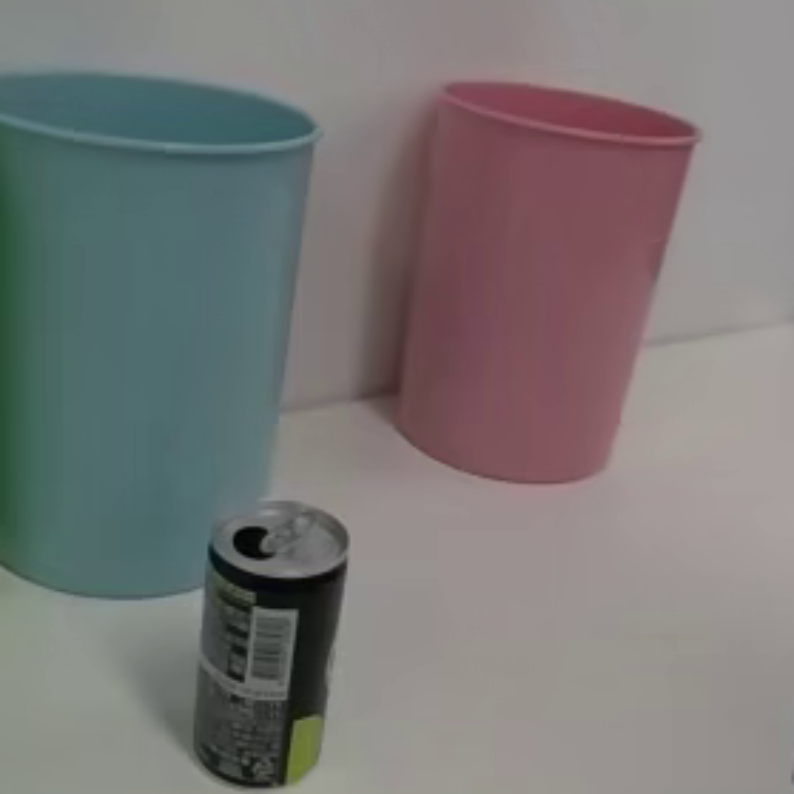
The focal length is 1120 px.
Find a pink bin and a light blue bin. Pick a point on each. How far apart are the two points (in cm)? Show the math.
Pink bin: pixel (542, 249), depth: about 64.7 cm
Light blue bin: pixel (135, 288), depth: about 47.2 cm
Offset across the image: about 20.1 cm
Depth offset = 64.7 - 47.2 = 17.5 cm
Straight-line distance = sqrt(offset across the image^2 + depth offset^2) = sqrt(20.1^2 + 17.5^2) = 26.7 cm
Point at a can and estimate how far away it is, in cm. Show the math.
Location: (271, 599)
Opposite edges: (252, 787), (284, 502)
Apparent size = sqrt((284 - 252)^2 + (787 - 502)^2) = 287 px
Physical size: about 11.2 cm
Distance from the camera = focal length * physical size / apparent size = 1120 * 11.2 / 287 = 43.7 cm
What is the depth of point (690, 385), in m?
0.910
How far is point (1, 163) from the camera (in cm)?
46.0
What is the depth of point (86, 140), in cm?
44.1
